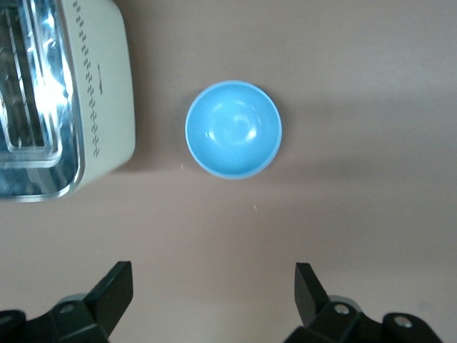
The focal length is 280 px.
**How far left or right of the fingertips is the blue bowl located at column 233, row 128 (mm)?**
Right: 15 mm

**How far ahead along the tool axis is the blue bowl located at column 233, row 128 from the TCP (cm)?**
About 28.1 cm

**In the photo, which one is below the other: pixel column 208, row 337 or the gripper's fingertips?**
Pixel column 208, row 337

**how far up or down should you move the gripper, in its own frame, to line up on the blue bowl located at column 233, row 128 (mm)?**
Up: 109 mm

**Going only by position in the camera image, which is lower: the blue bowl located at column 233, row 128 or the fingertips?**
The fingertips

